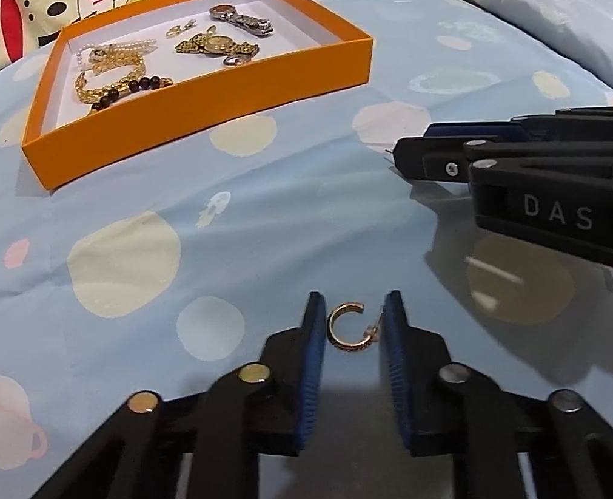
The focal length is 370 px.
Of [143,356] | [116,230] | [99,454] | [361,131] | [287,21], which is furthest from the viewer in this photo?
[287,21]

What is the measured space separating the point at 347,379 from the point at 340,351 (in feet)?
0.03

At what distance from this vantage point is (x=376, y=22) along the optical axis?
0.28m

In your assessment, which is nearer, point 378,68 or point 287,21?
point 378,68

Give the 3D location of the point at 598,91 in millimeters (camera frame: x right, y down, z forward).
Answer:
(248, -130, 225)

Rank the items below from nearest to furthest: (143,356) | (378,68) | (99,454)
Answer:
1. (99,454)
2. (143,356)
3. (378,68)

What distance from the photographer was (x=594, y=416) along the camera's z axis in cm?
5.5

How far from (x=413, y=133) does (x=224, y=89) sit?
0.10 m

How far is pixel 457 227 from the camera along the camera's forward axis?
0.494 ft

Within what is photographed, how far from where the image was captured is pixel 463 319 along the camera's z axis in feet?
0.42

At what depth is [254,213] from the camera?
15.8cm

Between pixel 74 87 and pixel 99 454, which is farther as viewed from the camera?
pixel 74 87

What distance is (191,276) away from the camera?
14.2 centimetres

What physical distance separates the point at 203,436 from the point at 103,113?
156mm

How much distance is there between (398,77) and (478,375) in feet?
0.67

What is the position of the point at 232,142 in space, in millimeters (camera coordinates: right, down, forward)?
(-39, -54, 184)

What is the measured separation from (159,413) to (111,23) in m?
0.35

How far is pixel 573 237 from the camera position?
70mm

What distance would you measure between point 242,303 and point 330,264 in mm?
37

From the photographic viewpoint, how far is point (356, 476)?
10.0cm

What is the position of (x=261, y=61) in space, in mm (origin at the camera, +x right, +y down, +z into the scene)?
(-26, -95, 174)

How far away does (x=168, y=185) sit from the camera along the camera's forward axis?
168 millimetres

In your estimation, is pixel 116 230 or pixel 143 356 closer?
pixel 143 356
